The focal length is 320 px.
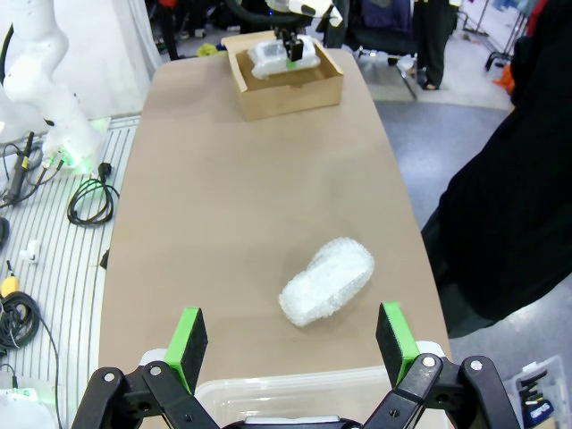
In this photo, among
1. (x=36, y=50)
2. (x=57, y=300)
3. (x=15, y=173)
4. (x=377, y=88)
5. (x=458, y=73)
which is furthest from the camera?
(x=458, y=73)

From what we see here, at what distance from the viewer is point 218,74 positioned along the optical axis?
0.84 meters

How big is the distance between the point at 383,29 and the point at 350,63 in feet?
4.95

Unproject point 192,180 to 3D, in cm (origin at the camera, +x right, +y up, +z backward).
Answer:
(-19.3, 8.3, -64.7)

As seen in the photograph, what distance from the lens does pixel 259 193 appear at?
63.1cm

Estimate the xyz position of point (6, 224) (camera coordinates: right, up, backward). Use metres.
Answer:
(-0.836, -0.010, -0.713)

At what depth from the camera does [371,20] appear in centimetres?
200.8

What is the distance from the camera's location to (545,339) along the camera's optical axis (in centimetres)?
129.8

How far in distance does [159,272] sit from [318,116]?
496 millimetres

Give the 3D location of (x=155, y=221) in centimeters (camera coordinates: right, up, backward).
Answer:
(-25.5, 0.0, -59.8)

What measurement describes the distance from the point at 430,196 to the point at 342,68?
1.14 m

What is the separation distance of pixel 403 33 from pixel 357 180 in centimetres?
193.2

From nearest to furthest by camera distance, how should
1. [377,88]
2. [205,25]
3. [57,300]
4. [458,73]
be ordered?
1. [57,300]
2. [377,88]
3. [458,73]
4. [205,25]

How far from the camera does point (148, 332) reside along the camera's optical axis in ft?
1.60

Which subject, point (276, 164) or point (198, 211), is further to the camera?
point (276, 164)

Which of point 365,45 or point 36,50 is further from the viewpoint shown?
point 365,45

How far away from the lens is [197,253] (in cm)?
56.5

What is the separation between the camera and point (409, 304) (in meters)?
0.52

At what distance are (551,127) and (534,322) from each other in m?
1.54

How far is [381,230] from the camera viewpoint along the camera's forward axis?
0.59m

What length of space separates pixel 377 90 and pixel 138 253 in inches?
84.81

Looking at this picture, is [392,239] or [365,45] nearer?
[392,239]

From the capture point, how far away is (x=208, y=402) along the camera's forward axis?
1.253ft
